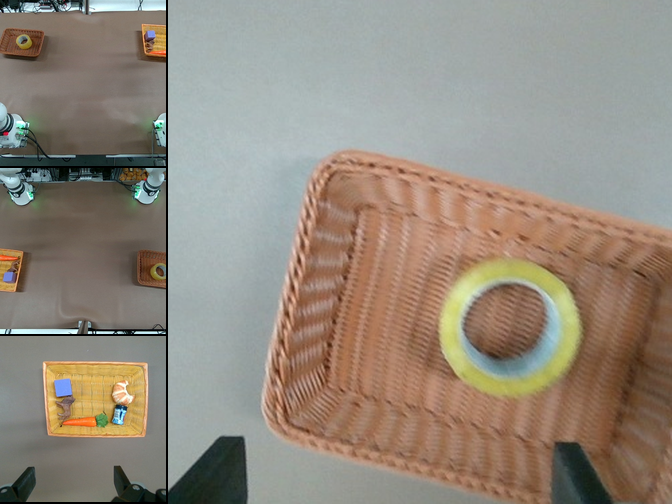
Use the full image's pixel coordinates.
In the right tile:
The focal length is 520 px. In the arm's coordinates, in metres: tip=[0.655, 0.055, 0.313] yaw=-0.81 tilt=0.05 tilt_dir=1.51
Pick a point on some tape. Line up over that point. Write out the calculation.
Tape: at (510, 327)
Going straight down, the gripper lands at: (434, 323)
Gap right in the image ≈ 0.069 m
Gap up in the image ≈ -0.004 m
Image right, in the arm's axes = (cos(yaw), sin(yaw)) = (cos(-0.81), sin(-0.81)) = (0.689, -0.724)
Image up, in the arm's axes = (-sin(yaw), cos(yaw)) = (0.724, 0.689)
Move = gap right × image right + gap up × image up = 0.069 × (0.689, -0.724) + (-0.004) × (0.724, 0.689) = (0.045, -0.053) m
Goal = tip + move = (0.655, 0.055) + (0.045, -0.053) = (0.700, 0.002) m
Length of the move = √(0.045² + (-0.053)²) = 0.070 m
Already lined up (within 0.02 m)? 0.070 ≥ 0.02, so no
